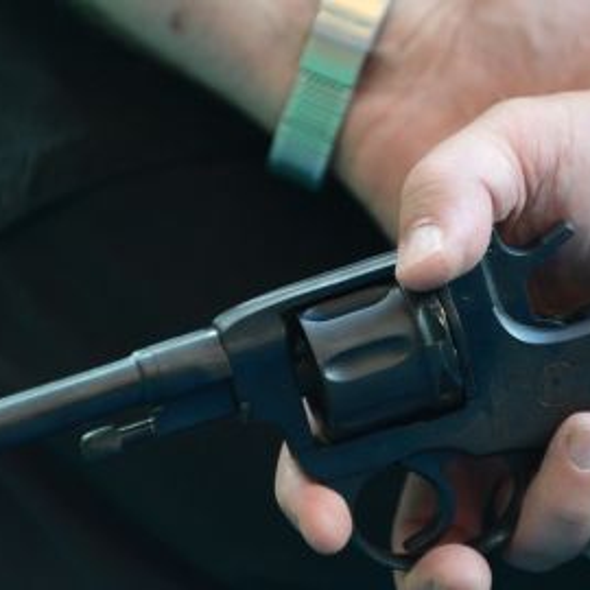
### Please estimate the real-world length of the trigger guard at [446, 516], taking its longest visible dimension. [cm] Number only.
4.9

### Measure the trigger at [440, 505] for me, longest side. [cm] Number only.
2.7

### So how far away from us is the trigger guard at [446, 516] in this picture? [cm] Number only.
56.9

